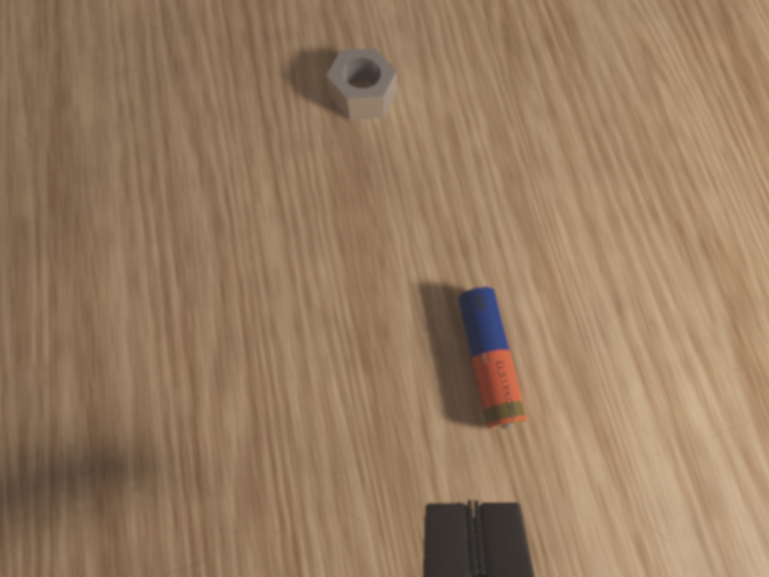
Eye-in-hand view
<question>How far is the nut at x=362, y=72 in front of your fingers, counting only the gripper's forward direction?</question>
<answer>Around 20.5 cm</answer>
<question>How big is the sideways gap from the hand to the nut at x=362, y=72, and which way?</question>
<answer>Left 5.1 cm</answer>
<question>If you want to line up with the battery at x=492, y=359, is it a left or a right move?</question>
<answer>Right</answer>
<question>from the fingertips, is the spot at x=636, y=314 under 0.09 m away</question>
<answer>No</answer>
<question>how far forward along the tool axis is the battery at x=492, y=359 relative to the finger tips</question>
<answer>Around 9.2 cm</answer>
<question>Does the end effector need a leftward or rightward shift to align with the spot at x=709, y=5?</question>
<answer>Right</answer>
